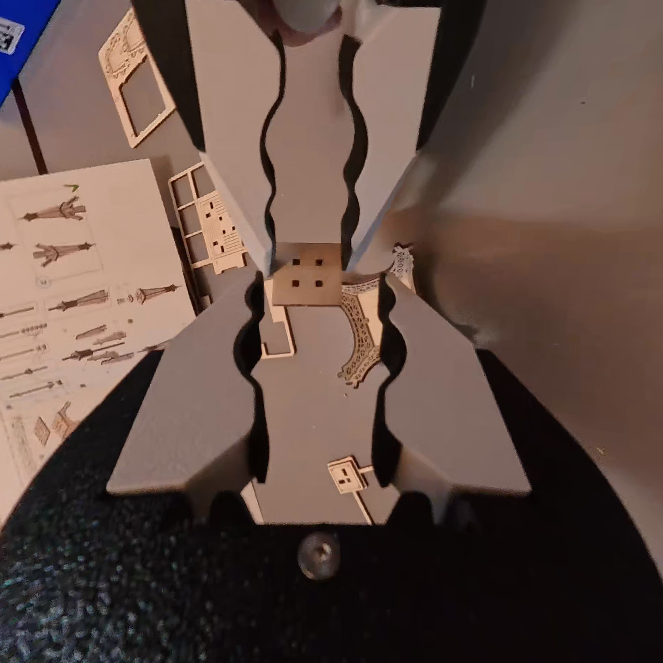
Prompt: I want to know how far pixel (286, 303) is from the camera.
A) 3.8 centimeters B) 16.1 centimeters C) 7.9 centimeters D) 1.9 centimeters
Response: B) 16.1 centimeters

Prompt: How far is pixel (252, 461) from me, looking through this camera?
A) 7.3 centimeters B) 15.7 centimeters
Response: A) 7.3 centimeters

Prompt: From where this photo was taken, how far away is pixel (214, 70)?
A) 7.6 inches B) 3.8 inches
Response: B) 3.8 inches

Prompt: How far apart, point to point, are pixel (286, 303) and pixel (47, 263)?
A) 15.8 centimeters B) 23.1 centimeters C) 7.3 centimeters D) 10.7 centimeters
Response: B) 23.1 centimeters

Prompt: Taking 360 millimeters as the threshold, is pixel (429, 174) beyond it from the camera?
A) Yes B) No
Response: B) No

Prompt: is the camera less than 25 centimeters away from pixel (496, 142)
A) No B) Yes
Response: B) Yes

